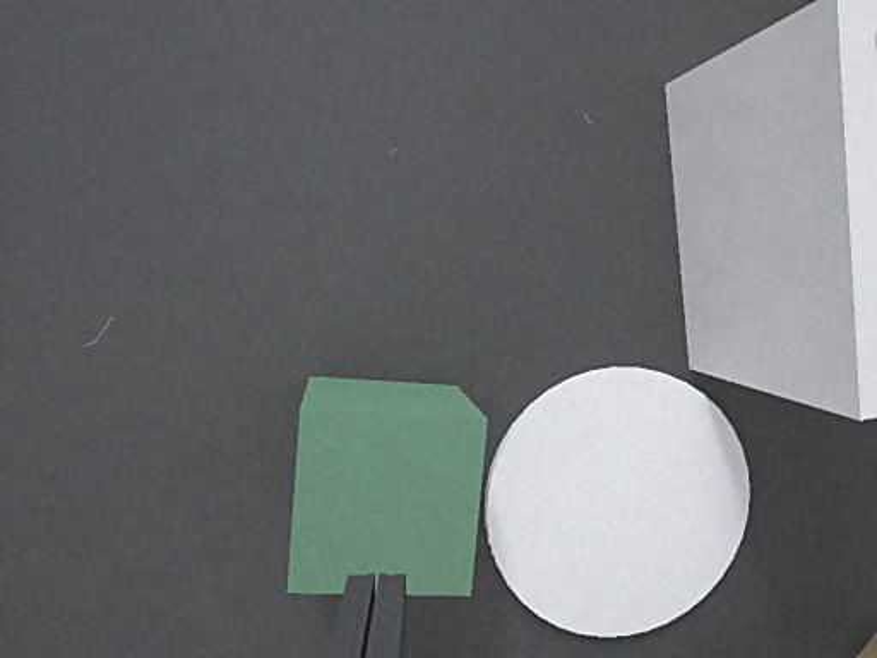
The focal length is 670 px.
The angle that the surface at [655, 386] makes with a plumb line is 90 deg.
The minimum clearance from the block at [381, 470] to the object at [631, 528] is 1.2 centimeters.
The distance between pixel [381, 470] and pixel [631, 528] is 9.8 centimeters.
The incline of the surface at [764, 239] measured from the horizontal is 90 deg.
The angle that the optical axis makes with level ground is 80 deg.
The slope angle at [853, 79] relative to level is 2 deg.
